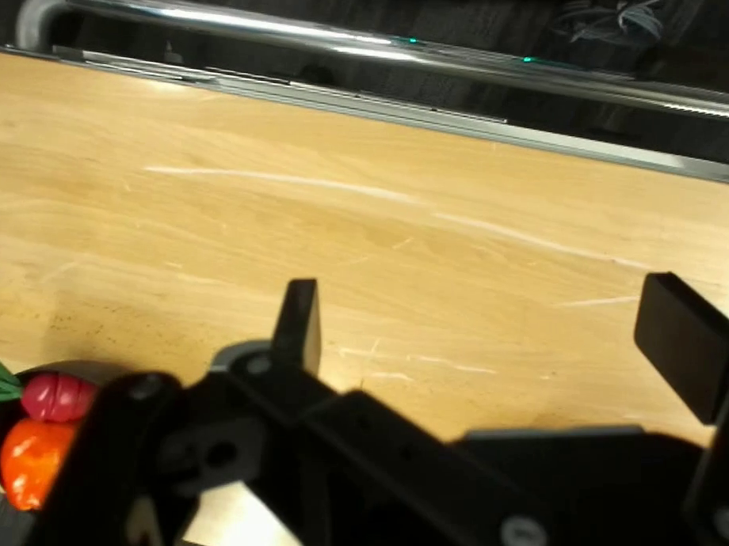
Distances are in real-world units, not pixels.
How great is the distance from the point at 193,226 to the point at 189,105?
0.10 meters

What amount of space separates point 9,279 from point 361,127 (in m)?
0.38

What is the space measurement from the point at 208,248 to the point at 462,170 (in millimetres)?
230

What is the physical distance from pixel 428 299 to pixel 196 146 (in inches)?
9.29

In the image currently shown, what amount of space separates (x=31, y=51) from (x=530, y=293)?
0.48 meters

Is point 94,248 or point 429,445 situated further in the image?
point 94,248

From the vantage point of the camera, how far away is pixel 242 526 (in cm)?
57.3

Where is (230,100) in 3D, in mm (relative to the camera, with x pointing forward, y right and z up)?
(490, -109, 143)

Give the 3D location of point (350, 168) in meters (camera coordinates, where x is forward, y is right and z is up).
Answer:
(0.476, -0.011, 0.085)

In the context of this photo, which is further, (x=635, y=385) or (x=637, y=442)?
(x=635, y=385)

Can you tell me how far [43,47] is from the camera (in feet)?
1.78

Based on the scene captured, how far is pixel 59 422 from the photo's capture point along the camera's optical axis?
0.55 metres

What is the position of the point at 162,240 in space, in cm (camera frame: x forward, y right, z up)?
(52.8, -17.8, 2.8)

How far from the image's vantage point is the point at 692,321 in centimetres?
13.0

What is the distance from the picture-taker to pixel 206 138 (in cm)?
50.2

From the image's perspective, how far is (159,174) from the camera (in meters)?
0.52

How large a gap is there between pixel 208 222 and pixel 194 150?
6.2cm

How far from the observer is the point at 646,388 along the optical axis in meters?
0.45

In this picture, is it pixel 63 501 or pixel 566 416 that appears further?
pixel 566 416

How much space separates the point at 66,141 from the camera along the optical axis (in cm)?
53.4

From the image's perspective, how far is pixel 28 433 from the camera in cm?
53.9
